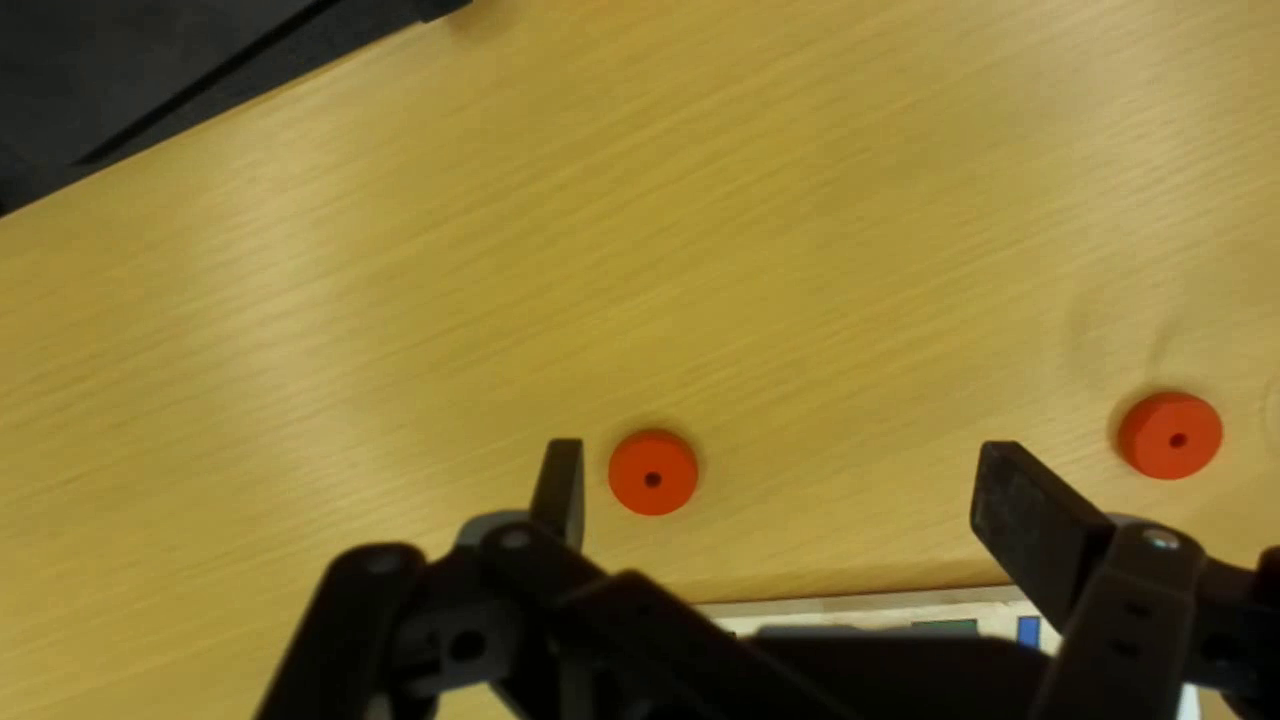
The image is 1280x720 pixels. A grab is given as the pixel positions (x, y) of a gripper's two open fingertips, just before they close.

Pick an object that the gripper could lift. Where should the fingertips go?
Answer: [[585, 470], [720, 467]]

